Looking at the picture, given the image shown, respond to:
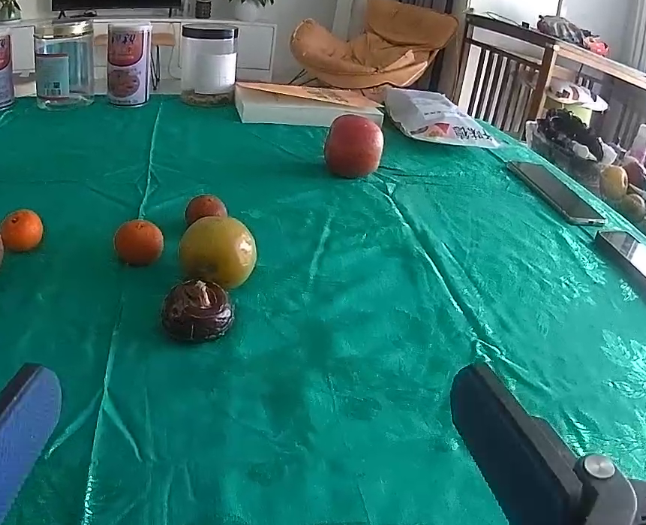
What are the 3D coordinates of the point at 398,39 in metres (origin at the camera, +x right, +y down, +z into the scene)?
(0.434, -1.173, 2.247)

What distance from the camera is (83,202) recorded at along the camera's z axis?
35.2cm

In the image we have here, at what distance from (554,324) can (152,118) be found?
51.4 centimetres

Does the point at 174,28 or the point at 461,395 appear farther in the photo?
the point at 174,28

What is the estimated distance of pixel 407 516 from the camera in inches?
7.27

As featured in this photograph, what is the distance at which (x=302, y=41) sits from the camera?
197.8cm

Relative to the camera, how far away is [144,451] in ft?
0.613

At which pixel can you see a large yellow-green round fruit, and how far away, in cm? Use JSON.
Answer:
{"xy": [217, 251], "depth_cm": 27.2}

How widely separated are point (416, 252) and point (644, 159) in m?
0.859

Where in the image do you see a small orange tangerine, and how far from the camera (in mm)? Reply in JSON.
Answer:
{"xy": [21, 229], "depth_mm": 271}

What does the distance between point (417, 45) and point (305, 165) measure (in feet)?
6.797

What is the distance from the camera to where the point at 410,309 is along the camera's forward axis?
0.313m

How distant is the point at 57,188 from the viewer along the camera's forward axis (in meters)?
0.364

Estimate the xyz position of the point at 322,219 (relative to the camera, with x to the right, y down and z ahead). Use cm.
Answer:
(0.0, -3.6, 39.4)

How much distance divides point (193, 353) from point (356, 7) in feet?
9.260

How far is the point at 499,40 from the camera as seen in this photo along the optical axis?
2.135 metres

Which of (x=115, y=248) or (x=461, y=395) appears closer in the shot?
(x=461, y=395)

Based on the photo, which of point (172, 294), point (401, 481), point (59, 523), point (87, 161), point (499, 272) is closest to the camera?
point (59, 523)

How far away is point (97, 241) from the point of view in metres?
0.310
